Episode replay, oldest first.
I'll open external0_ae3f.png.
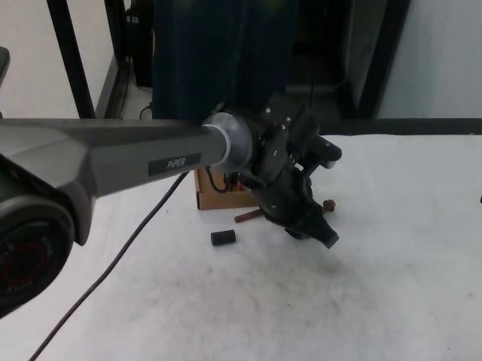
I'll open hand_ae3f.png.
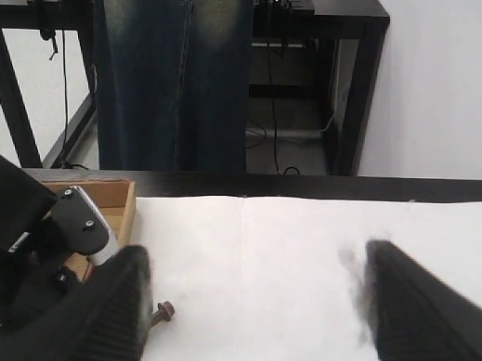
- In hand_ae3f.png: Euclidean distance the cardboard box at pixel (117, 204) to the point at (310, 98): 1808 mm
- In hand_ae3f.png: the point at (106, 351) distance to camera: 92 mm
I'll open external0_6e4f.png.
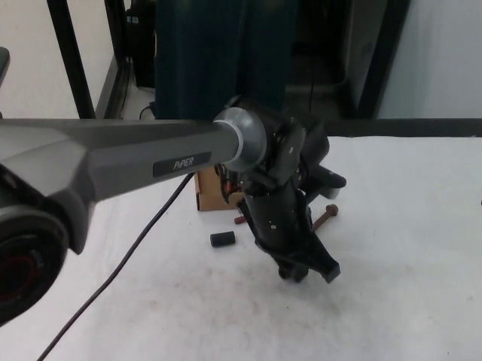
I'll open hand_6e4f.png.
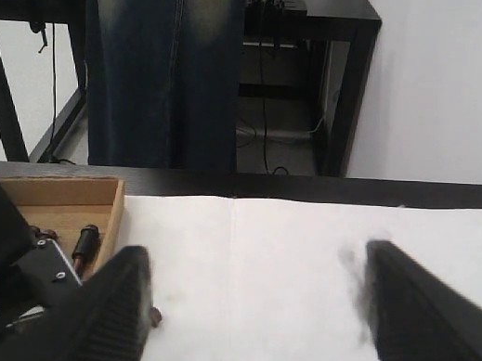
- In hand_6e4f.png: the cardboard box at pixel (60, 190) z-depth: 572 mm
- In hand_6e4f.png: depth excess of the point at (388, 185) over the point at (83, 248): 135 mm
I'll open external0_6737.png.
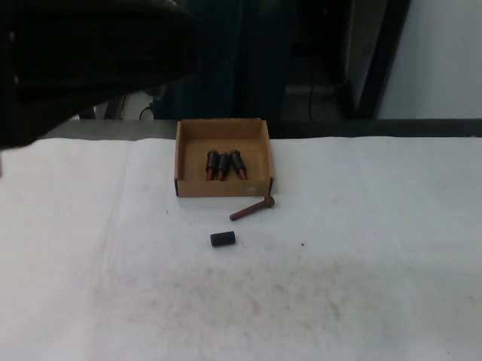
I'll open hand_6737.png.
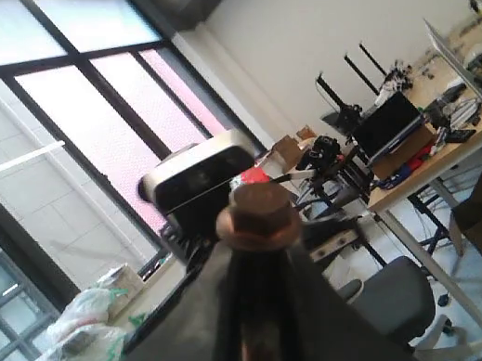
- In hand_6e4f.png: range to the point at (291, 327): 460 mm
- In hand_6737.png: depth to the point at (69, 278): 2686 mm
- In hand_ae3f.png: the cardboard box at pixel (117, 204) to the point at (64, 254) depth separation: 260 mm
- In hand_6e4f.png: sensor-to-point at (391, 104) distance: 1130 mm
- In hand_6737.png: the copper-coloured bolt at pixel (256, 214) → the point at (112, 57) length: 4281 mm
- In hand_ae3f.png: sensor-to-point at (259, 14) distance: 1227 mm
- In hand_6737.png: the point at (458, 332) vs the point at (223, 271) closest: the point at (223, 271)
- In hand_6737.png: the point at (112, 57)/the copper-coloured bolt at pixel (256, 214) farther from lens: the point at (112, 57)
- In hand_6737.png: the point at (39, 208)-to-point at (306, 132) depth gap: 2214 mm
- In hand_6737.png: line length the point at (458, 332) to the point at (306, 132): 3146 mm
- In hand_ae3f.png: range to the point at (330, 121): 1978 mm
